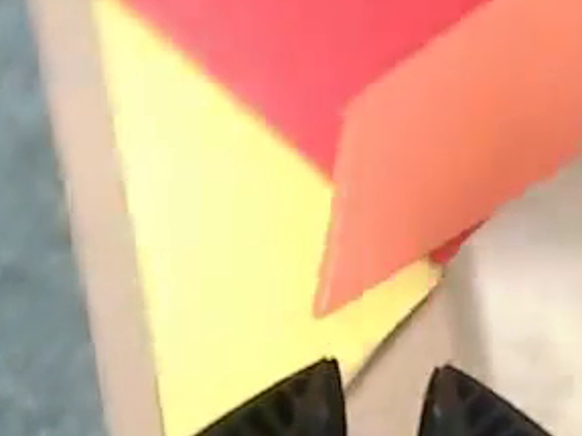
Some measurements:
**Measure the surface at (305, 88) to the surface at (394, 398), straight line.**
about 58 mm

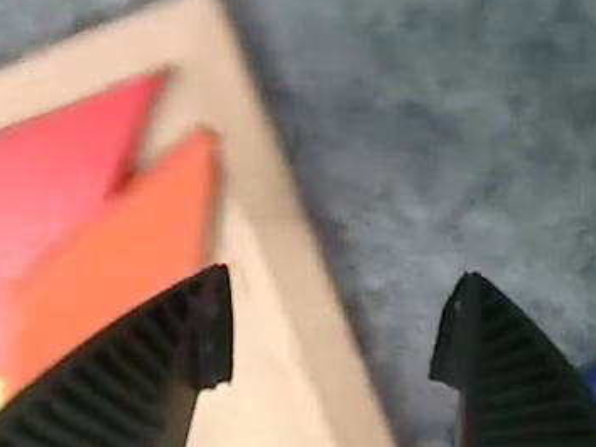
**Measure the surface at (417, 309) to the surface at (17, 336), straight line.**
about 80 mm

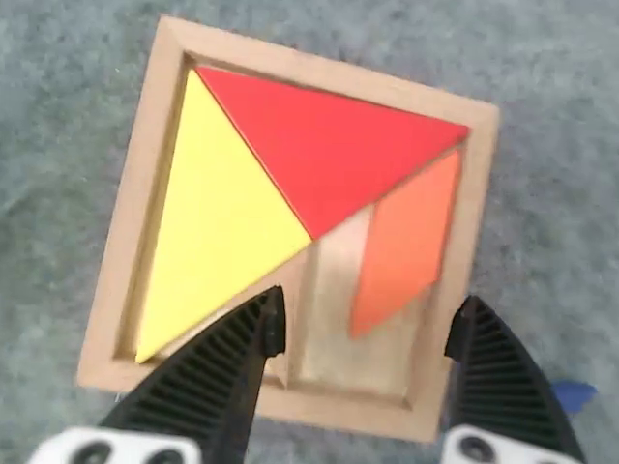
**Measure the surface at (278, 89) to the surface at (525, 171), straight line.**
about 98 mm

